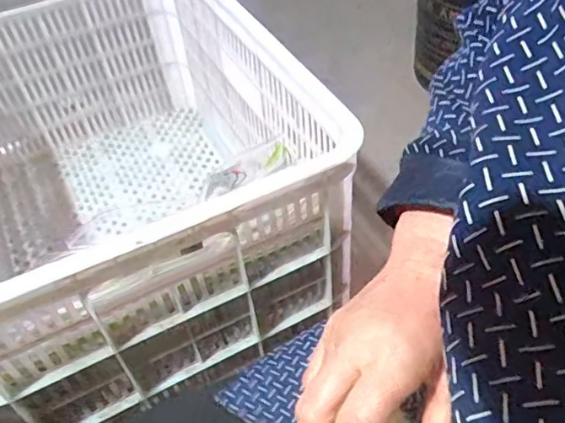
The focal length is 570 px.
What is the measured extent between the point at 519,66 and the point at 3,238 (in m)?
0.82

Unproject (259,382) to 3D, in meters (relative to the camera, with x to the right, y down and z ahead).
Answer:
(-0.017, 0.139, 0.465)

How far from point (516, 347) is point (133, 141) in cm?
91.6

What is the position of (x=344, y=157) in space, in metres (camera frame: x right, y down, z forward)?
(0.056, -0.047, 0.495)

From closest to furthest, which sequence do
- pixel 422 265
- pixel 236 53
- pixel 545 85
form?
1. pixel 545 85
2. pixel 422 265
3. pixel 236 53

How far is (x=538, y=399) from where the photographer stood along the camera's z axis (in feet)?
0.50

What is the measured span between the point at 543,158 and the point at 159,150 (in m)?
0.86

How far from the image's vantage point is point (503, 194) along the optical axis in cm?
18.6

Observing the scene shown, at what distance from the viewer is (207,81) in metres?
0.90

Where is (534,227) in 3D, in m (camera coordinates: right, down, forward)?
(0.081, 0.005, 0.176)

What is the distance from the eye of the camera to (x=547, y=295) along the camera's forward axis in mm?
167

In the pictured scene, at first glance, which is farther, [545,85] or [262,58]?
[262,58]

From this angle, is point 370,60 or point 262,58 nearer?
point 262,58

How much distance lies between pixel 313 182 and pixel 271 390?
0.18m

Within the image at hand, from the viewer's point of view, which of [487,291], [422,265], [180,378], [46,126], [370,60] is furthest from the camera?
[370,60]

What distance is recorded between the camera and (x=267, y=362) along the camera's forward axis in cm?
48.1

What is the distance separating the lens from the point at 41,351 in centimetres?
50.5

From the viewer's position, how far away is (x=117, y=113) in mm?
1019

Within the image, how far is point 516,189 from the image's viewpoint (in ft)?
0.61

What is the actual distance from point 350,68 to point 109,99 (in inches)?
35.13

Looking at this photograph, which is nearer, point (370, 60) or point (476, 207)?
point (476, 207)

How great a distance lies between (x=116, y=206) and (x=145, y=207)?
0.05 meters

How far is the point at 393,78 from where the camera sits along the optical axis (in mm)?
1665
